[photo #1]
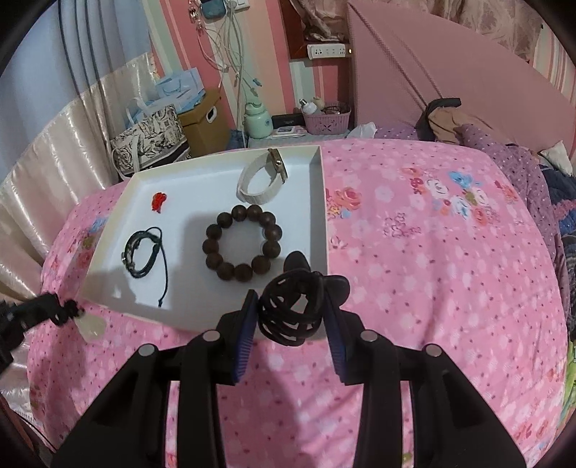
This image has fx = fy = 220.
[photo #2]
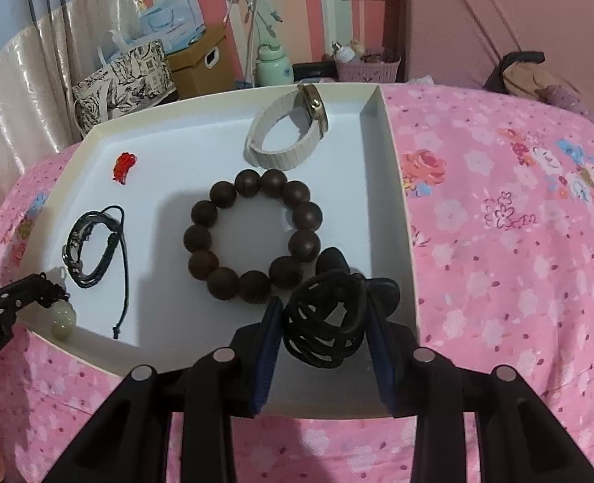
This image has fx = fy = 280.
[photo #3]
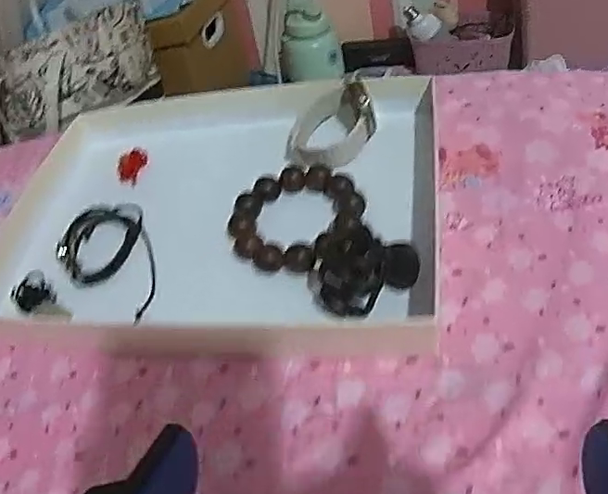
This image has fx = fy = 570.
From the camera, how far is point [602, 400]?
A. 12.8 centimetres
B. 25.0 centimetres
B
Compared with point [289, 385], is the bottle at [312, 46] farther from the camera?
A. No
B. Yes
B
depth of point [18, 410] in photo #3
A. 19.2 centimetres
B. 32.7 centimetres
B
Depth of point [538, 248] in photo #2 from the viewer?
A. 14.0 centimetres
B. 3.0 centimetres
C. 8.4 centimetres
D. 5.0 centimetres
A
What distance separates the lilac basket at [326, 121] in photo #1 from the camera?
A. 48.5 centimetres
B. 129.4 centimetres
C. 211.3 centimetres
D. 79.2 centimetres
D
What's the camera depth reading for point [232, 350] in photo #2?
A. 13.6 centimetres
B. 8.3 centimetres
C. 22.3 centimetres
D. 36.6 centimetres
B
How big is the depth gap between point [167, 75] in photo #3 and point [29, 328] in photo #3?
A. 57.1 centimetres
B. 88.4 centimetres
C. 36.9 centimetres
A
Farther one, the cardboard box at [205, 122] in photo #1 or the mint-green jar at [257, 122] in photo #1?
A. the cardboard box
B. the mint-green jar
B
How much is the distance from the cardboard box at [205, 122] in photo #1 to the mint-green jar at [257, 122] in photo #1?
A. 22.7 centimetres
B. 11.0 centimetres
A
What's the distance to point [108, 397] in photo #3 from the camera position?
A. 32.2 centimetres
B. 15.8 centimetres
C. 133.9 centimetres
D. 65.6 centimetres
A
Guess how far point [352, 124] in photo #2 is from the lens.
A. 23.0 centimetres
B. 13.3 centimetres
A
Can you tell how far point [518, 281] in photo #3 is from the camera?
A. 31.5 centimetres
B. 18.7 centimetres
A
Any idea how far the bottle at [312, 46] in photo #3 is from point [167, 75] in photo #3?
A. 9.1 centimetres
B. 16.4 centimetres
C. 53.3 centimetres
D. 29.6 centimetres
D
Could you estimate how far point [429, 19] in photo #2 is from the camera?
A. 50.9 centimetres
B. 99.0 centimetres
A
